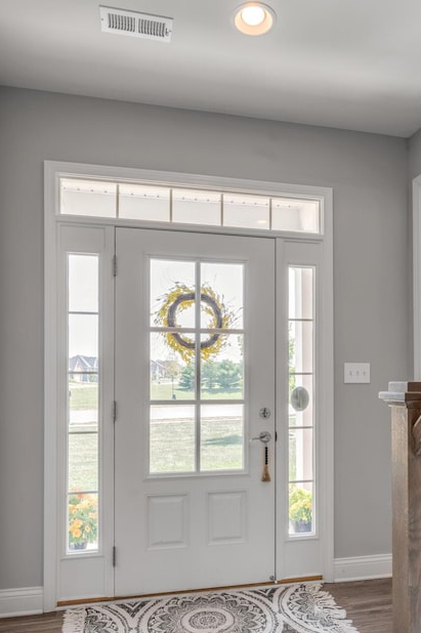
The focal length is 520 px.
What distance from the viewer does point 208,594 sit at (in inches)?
111

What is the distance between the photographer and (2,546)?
107 inches

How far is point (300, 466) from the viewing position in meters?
3.08

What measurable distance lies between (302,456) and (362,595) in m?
0.84

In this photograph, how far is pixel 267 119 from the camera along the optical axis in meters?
3.21

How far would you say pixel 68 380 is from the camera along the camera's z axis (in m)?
2.87

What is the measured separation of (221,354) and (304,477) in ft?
2.98

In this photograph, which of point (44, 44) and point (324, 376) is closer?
point (44, 44)

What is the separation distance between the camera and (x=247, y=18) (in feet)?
7.68

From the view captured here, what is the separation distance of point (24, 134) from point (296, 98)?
4.83ft

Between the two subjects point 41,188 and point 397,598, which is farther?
point 41,188

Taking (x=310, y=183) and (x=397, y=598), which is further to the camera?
(x=310, y=183)

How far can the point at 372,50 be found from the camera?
2.54m

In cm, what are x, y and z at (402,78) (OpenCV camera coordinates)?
(98, -121, 274)

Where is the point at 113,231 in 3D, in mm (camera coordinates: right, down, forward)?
(-528, -454, 2995)

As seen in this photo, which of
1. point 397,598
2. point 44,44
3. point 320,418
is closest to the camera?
point 397,598

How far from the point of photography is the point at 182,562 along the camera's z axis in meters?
2.86

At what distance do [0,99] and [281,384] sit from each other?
2154 millimetres

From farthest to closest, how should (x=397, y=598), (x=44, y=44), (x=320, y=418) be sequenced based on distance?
(x=320, y=418) > (x=44, y=44) > (x=397, y=598)

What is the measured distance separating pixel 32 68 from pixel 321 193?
5.49 ft

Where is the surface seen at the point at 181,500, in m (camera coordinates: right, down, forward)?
(-0.16, 1.05, 2.90)

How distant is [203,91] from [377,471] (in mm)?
2408

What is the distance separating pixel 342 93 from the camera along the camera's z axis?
2910 mm
